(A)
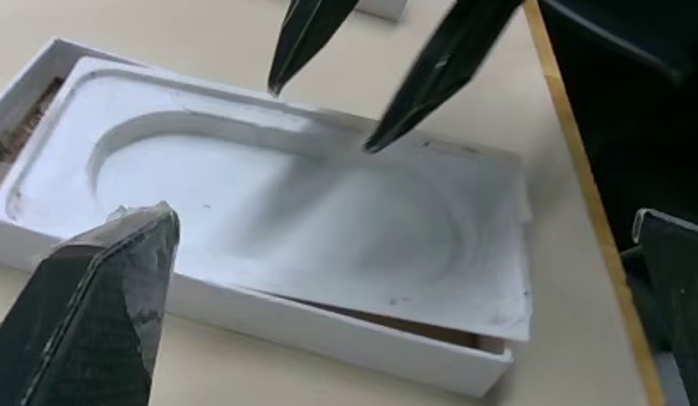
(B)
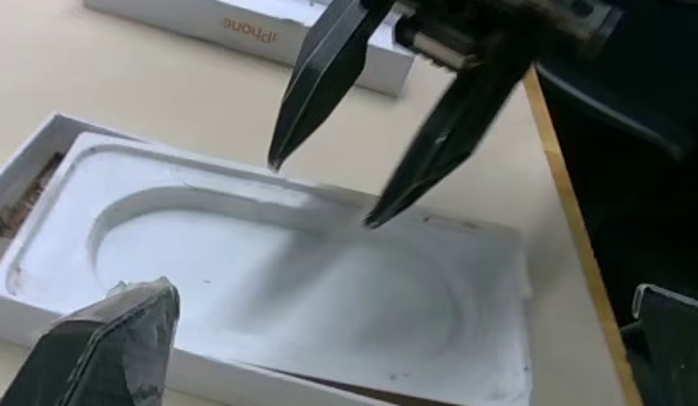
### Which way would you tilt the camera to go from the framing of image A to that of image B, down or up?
Up

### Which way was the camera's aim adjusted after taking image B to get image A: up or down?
Down

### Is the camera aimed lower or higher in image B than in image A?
Higher

